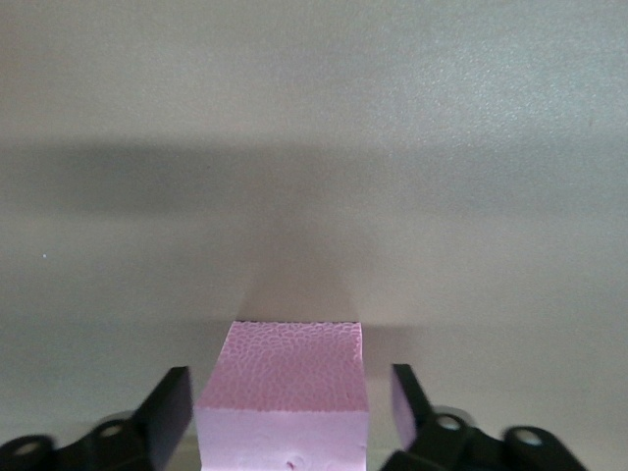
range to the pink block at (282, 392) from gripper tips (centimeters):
3.4
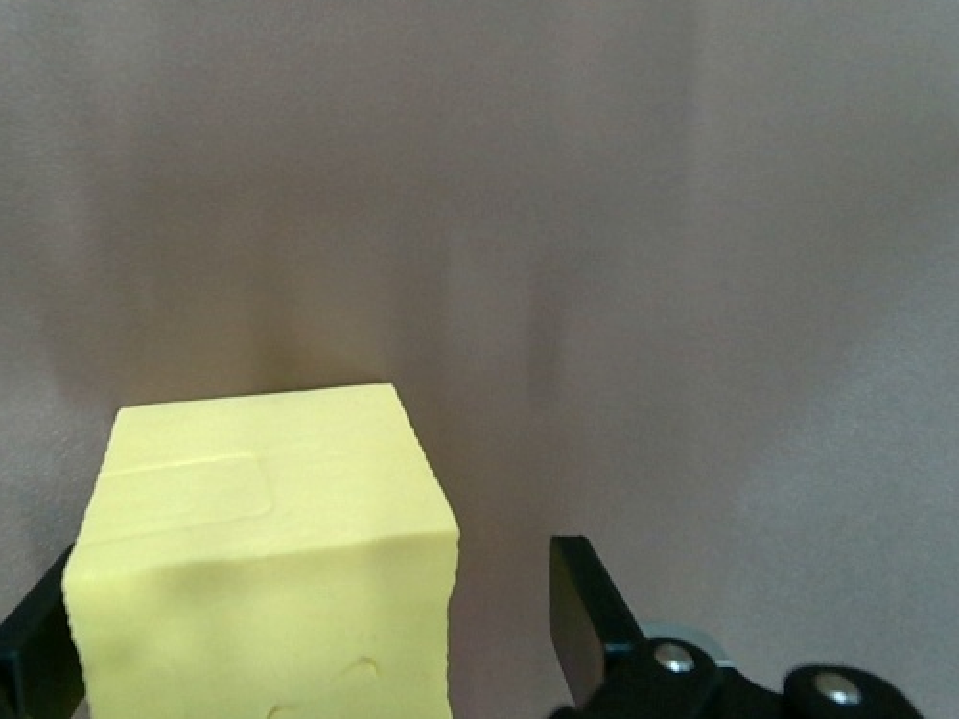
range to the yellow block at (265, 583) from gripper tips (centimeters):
5.7
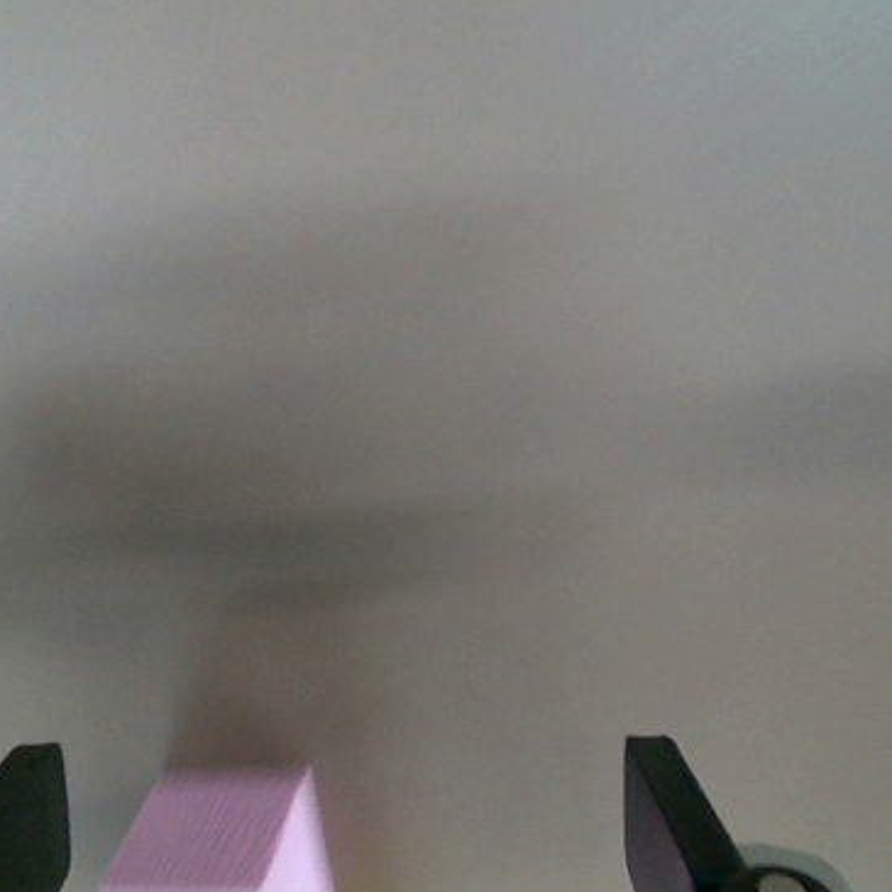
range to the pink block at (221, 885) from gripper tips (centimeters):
16.4
